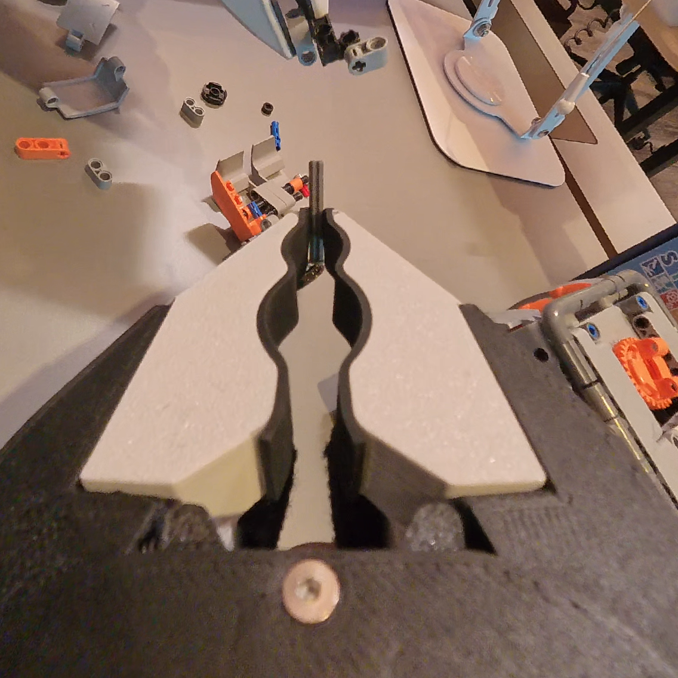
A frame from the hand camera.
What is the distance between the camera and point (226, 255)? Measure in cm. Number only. 26.0
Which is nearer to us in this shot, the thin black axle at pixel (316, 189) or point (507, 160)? thin black axle at pixel (316, 189)
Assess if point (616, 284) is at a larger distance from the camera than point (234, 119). no
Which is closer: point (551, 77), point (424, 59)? point (424, 59)
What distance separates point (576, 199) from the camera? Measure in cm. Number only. 47.0
